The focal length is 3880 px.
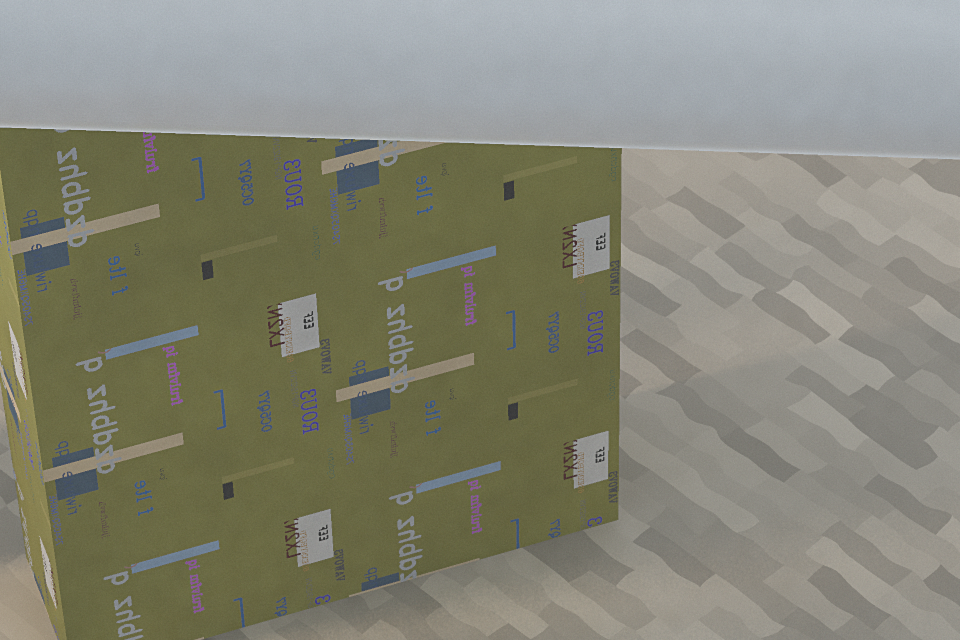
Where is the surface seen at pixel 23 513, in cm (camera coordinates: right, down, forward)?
(-16.0, 6.8, 136.1)

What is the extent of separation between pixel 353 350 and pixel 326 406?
2.5 centimetres

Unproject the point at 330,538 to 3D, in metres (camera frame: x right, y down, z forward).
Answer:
(-0.052, 0.076, 1.349)

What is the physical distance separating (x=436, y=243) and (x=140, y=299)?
10.1 centimetres

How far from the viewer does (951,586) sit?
137.2cm

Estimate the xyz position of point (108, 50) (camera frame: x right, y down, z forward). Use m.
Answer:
(-0.098, -0.071, 1.025)

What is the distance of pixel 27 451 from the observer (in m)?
1.303

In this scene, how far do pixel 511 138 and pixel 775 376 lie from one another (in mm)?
407

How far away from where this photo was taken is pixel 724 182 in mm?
1526

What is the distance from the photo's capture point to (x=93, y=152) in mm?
1192

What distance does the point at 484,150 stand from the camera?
1251 millimetres

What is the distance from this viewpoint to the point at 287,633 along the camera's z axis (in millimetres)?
1363

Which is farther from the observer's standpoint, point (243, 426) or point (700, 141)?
point (243, 426)

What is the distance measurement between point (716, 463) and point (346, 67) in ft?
1.379

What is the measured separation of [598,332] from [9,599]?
0.765 ft

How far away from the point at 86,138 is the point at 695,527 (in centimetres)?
31.5

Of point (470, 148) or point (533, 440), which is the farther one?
point (533, 440)

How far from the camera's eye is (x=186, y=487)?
1.306 m

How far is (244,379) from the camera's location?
50.45 inches

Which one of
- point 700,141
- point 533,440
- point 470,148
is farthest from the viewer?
point 533,440

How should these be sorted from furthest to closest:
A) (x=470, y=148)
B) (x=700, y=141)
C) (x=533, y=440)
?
1. (x=533, y=440)
2. (x=470, y=148)
3. (x=700, y=141)

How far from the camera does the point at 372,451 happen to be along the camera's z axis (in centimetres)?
132.7

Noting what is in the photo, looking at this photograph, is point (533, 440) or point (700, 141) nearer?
point (700, 141)
